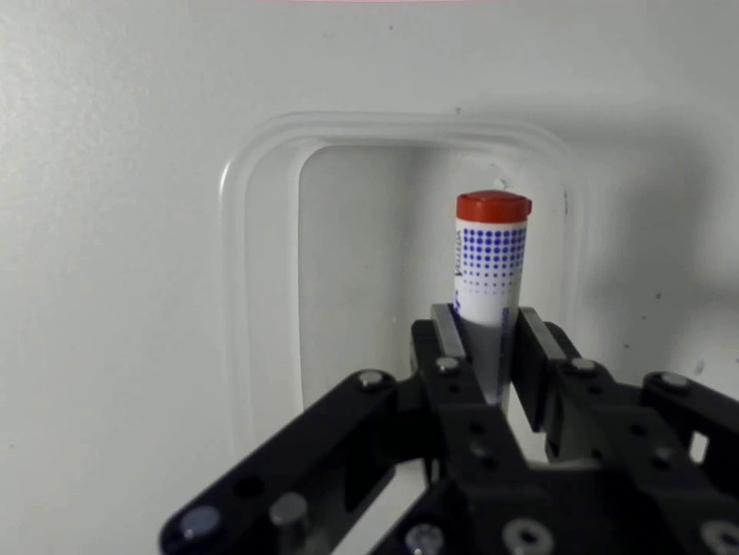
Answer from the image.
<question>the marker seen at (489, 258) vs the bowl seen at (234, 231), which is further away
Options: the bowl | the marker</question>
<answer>the bowl</answer>
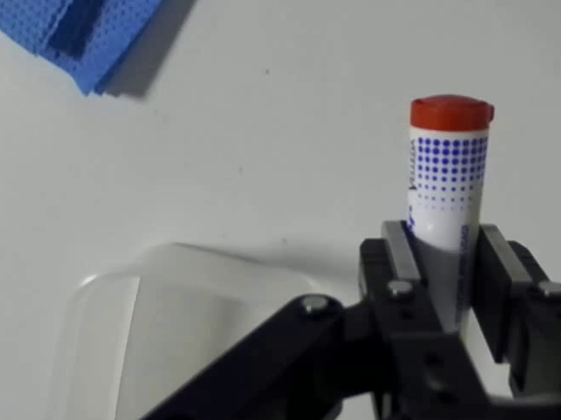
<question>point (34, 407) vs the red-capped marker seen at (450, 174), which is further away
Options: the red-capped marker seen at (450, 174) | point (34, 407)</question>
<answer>point (34, 407)</answer>
